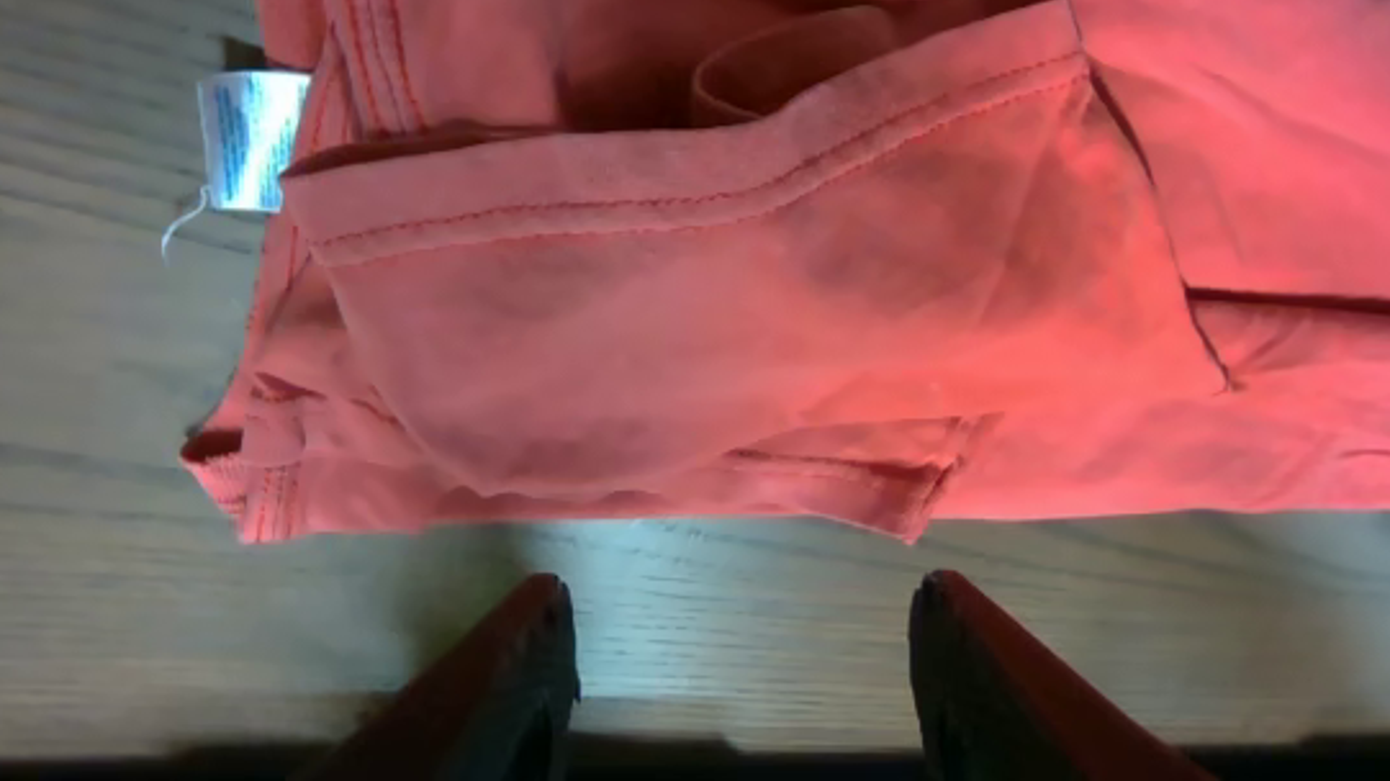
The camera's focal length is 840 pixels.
The small white label at pixel 250,98 — depth?
about 6.9 in
In the real world, how wide is the small white label at pixel 250,98?
about 0.7 in
Can you estimate how long the small white label at pixel 250,98 is?
about 1.2 in
